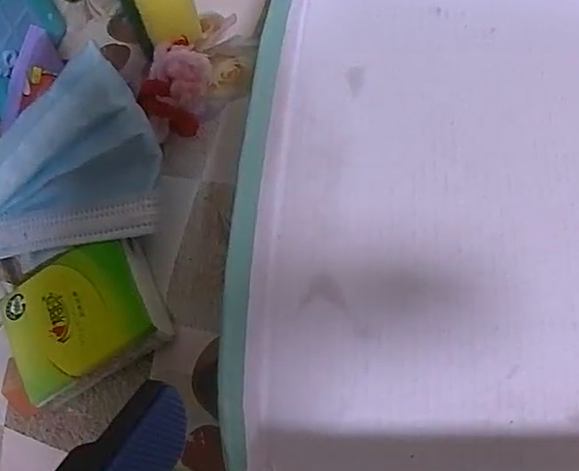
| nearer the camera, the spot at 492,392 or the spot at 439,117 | The spot at 492,392 |
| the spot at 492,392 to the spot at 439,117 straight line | 11.3 cm |
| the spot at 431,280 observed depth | 19.3 cm |
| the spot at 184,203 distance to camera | 22.8 cm |
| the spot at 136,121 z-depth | 19.6 cm |
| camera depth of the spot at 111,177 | 20.1 cm |
